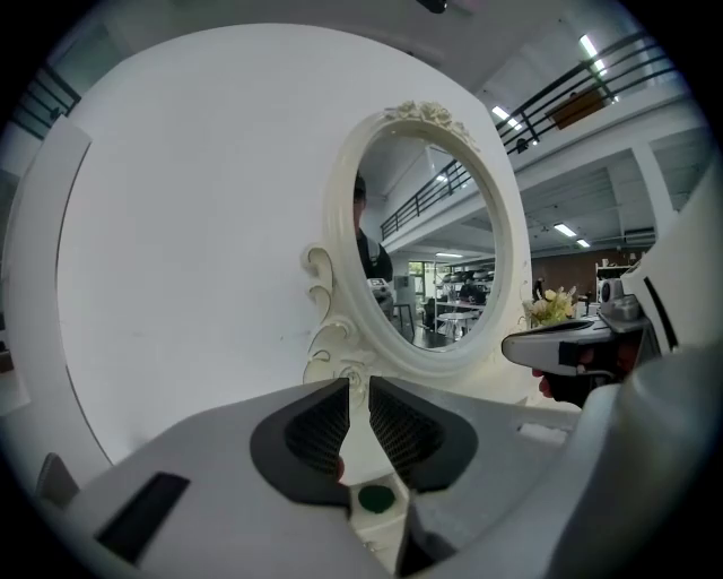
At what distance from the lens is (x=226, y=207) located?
0.824ft

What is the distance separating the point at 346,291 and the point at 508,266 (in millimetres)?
459

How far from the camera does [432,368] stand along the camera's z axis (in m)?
0.311

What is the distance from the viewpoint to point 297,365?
0.305m

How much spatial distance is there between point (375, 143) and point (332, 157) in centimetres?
10.5

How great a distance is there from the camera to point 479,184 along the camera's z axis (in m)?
0.404

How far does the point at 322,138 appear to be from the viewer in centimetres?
27.0

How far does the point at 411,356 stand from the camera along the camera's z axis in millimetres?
299

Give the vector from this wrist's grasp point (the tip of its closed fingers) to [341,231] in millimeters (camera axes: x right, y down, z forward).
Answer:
(-37, -151, 157)

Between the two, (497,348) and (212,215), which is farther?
(497,348)

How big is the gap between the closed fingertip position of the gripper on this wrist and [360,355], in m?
0.189

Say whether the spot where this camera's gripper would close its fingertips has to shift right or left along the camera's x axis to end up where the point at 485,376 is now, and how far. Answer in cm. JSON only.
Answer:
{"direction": "right", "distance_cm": 33.1}

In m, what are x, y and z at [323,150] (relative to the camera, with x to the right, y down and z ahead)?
(-0.070, -0.273, 0.274)

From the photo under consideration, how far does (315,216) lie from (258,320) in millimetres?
219

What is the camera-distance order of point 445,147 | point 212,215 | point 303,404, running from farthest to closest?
point 445,147 → point 212,215 → point 303,404

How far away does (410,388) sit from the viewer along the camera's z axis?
3.28 inches

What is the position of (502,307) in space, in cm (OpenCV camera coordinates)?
(38.5, 4.2, 38.3)

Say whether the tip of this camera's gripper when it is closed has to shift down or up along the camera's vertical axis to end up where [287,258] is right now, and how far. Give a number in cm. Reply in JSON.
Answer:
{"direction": "up", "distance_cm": 11.2}

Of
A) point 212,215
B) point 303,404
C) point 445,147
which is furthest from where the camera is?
point 445,147

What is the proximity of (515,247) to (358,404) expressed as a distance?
1.854 ft

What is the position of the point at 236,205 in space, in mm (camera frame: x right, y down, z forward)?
(-226, -159, 255)

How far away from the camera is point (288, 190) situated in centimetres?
27.2

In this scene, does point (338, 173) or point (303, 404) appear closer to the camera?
point (303, 404)

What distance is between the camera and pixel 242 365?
286 millimetres

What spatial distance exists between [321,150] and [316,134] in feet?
0.147

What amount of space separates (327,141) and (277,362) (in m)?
0.447

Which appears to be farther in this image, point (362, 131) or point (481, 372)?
point (481, 372)
